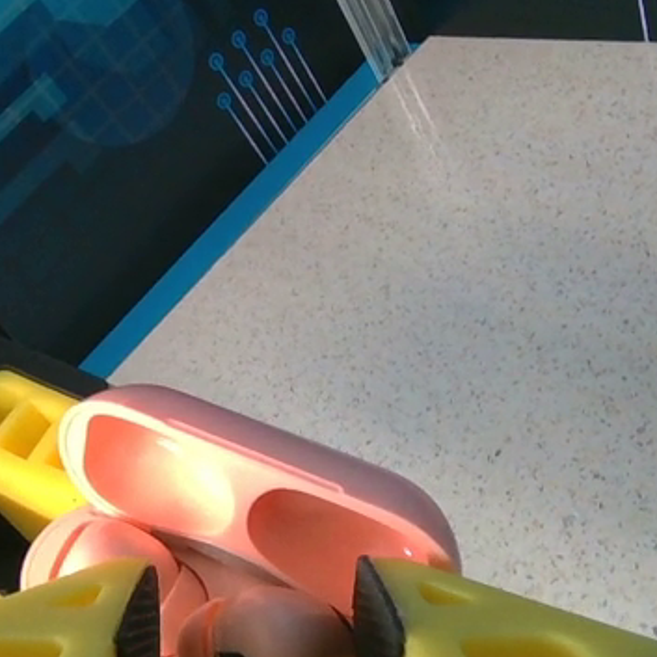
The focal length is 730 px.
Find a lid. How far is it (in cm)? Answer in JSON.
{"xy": [157, 456], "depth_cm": 10.5}
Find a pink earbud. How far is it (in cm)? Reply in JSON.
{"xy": [268, 646], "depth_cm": 9.0}
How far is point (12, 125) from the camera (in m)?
0.698
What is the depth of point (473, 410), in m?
0.504
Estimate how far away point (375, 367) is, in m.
0.575
